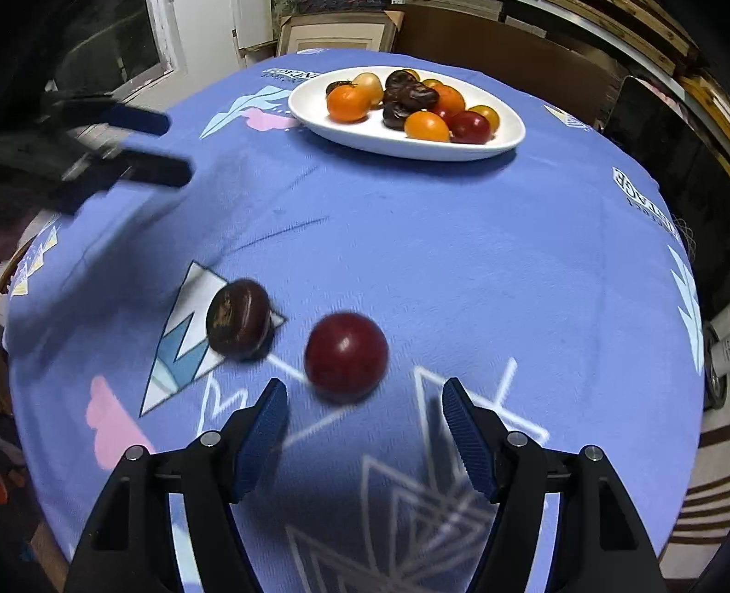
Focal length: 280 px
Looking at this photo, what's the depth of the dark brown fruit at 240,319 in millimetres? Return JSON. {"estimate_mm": 123}
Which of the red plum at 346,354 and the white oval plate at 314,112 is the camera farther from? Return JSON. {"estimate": "white oval plate"}
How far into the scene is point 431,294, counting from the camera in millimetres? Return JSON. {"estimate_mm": 161}
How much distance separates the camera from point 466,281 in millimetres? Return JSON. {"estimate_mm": 166}
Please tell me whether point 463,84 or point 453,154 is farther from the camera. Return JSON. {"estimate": "point 463,84"}
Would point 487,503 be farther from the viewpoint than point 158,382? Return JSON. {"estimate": false}
